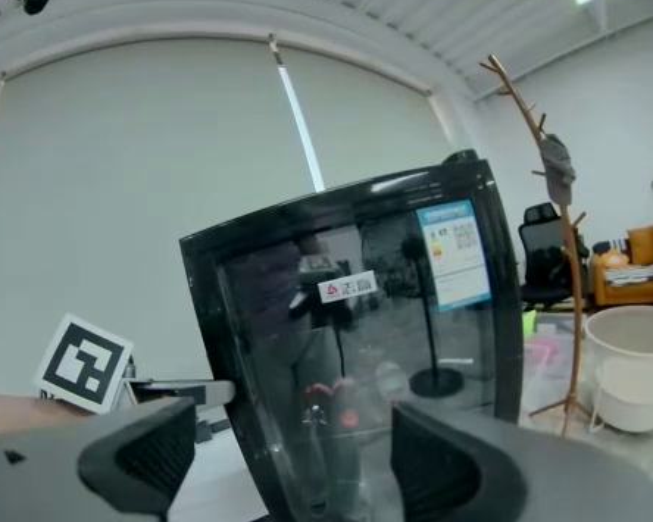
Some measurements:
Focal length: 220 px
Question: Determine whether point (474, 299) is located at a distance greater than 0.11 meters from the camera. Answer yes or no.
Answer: Yes

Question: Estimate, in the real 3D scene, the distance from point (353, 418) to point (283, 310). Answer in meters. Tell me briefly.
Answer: As the crow flies, point (353, 418) to point (283, 310) is 0.151 meters.

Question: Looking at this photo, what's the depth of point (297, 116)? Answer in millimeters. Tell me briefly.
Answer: The camera is separated from point (297, 116) by 1155 millimeters.

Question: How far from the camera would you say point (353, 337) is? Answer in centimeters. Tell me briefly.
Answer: The distance between the lens and point (353, 337) is 22.8 centimeters.

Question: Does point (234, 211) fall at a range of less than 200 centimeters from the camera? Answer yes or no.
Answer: Yes

